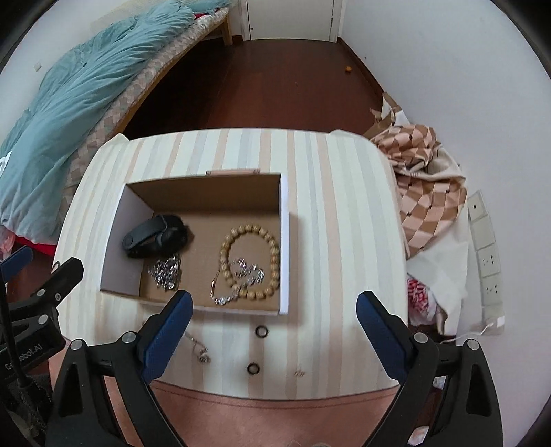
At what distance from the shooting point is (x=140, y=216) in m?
0.223

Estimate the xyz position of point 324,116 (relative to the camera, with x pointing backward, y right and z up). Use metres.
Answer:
(-0.958, 0.260, 0.612)

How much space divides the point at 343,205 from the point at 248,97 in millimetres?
1096

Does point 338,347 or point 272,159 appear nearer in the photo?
point 338,347

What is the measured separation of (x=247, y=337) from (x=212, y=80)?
60.03 inches

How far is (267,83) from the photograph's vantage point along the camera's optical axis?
3.554 ft

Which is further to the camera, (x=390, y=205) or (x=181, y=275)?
(x=390, y=205)

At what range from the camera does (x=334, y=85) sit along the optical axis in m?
1.080

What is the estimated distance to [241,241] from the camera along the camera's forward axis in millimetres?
238

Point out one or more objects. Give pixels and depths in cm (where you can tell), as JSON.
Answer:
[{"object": "wooden bead bracelet", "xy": [251, 261]}, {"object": "black band", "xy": [151, 236]}, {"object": "thin necklace", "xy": [198, 348]}, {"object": "thin silver bracelet", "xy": [238, 275]}, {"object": "silver chain", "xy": [167, 270]}, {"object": "open cardboard box", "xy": [283, 220], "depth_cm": 16.9}]

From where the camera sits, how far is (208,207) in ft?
0.802

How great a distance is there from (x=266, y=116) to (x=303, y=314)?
1011 mm

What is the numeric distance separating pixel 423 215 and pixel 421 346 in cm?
60.9

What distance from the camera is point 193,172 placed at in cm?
27.7

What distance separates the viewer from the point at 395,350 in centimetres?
6.4

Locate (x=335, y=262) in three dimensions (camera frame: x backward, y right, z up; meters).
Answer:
(-0.229, 0.069, -0.032)

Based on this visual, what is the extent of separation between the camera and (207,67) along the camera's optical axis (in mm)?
1220

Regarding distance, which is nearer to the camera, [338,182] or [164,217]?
[164,217]
